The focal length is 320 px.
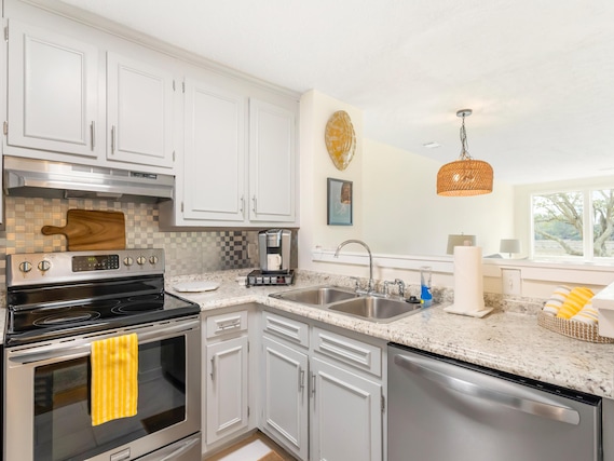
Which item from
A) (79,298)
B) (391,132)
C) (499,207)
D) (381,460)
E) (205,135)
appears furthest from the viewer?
(499,207)

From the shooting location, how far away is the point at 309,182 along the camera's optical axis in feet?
8.10

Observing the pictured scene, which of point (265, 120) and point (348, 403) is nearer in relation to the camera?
point (348, 403)

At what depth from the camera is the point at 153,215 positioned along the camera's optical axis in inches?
81.5

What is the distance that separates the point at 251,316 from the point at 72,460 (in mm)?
970

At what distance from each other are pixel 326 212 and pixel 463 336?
1.51 metres

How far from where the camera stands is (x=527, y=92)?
2527 mm

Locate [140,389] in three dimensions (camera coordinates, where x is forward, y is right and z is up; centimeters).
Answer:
(140, -74, -70)

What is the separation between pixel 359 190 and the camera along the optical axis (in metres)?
2.85

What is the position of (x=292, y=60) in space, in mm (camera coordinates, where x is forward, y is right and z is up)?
(2039, -91, 1079)

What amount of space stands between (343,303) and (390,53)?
1521 millimetres

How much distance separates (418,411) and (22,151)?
197cm

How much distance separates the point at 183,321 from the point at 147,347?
0.18 metres

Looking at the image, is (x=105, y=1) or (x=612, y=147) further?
(x=612, y=147)

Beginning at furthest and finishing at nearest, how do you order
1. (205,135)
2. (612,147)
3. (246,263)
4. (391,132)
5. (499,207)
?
(499,207) → (612,147) → (391,132) → (246,263) → (205,135)

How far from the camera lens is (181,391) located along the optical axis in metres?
1.54

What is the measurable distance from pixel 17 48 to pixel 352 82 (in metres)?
1.88

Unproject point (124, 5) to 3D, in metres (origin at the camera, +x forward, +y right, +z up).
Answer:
(1.52, -0.88, 1.08)

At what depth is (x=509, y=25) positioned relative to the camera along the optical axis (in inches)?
66.6

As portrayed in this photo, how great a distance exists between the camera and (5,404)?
111 cm

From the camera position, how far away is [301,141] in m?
2.52

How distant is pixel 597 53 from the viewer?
6.45 ft

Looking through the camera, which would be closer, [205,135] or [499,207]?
[205,135]
